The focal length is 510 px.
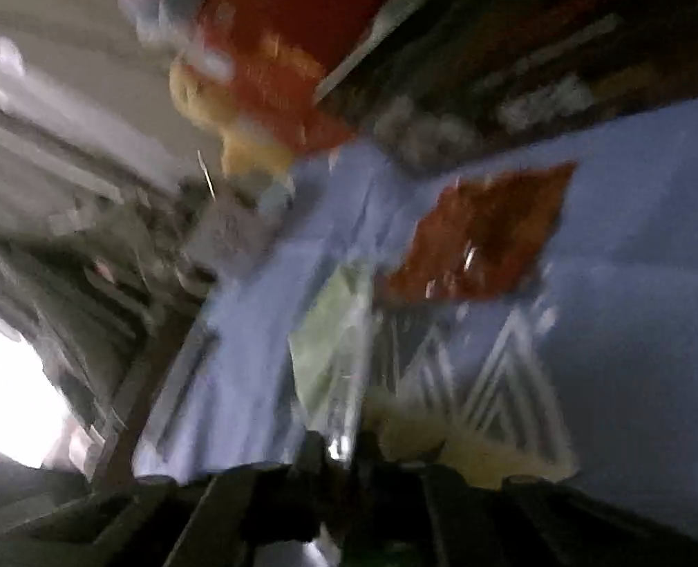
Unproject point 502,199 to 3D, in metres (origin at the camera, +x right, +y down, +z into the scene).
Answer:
(0.061, -0.034, 0.197)

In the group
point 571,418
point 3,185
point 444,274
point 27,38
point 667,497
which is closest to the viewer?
point 667,497

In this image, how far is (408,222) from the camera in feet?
0.863

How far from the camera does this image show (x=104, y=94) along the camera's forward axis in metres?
0.765

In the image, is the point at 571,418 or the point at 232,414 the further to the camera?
the point at 232,414

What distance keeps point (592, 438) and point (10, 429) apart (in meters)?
2.186

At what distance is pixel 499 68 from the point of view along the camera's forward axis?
181 millimetres

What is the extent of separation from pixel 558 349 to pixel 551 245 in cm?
4.0

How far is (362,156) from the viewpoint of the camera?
0.397 m

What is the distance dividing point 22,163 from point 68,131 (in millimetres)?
1089

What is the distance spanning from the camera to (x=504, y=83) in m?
0.187

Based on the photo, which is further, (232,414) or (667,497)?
(232,414)

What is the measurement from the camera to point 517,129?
206mm

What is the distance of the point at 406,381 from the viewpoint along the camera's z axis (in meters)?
0.192

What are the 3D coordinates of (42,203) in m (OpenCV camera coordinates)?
(-1.300, -0.360, 1.899)

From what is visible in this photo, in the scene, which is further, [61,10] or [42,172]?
[42,172]

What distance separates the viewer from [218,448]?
0.346 m

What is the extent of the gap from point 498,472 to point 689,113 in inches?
4.92

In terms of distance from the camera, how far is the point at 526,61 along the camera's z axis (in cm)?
17.0

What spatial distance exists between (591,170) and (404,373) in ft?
0.338

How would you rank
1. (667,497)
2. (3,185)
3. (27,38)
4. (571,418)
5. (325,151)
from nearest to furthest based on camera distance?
1. (667,497)
2. (571,418)
3. (325,151)
4. (27,38)
5. (3,185)

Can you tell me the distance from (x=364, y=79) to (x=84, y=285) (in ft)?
2.761

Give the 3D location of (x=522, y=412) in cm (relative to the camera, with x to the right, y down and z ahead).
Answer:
(4.8, 3.5, 13.3)
